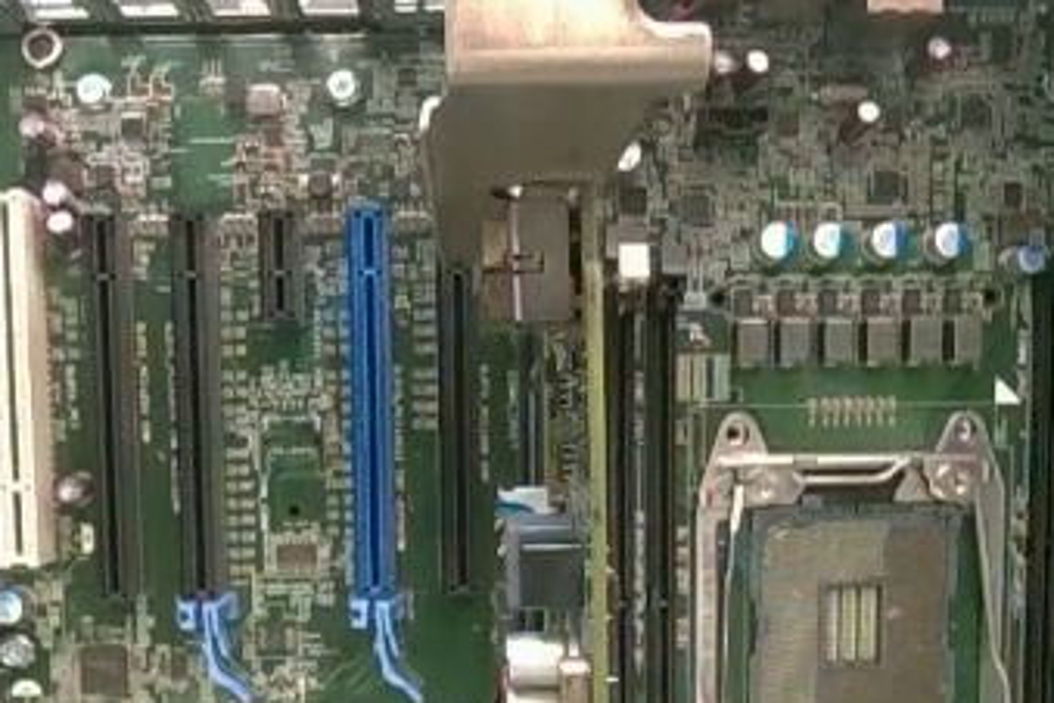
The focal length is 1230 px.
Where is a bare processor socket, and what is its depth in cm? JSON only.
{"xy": [844, 598], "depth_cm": 29.9}
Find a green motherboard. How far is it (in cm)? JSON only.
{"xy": [284, 396], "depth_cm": 29.3}
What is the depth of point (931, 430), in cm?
29.7
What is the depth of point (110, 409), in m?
0.291
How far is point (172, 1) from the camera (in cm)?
26.8
